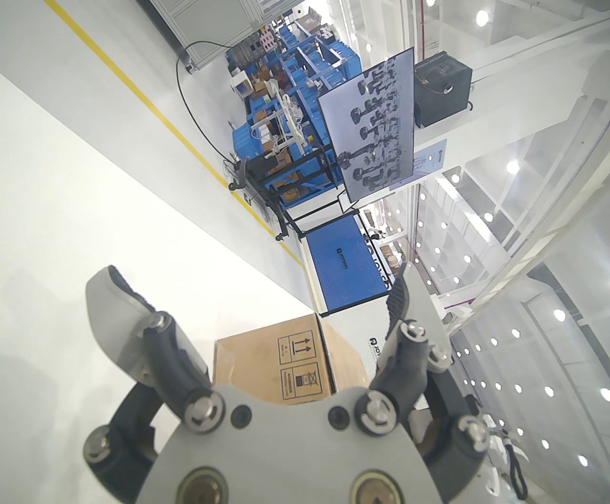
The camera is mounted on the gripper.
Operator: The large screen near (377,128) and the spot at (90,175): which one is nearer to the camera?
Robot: The spot at (90,175).
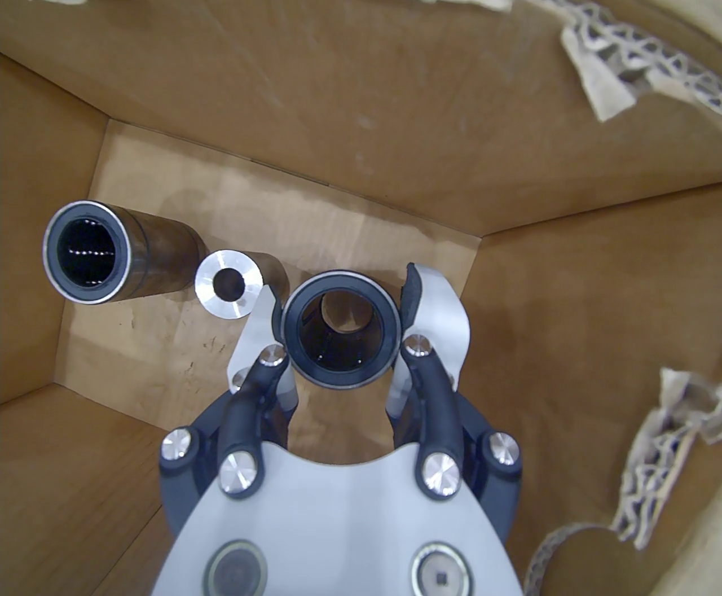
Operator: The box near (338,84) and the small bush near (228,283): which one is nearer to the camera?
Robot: The box.
